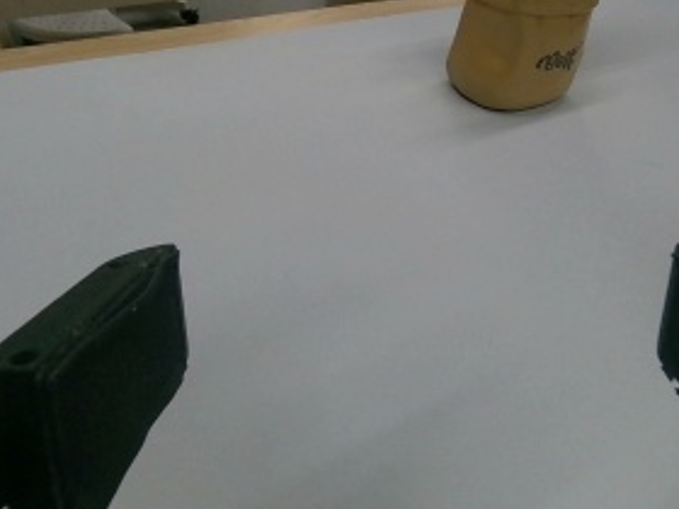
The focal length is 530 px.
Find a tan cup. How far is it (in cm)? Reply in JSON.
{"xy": [515, 52], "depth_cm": 30.4}
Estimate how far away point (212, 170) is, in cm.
26.4
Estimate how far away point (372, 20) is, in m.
0.447
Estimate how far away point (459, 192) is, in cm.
26.2
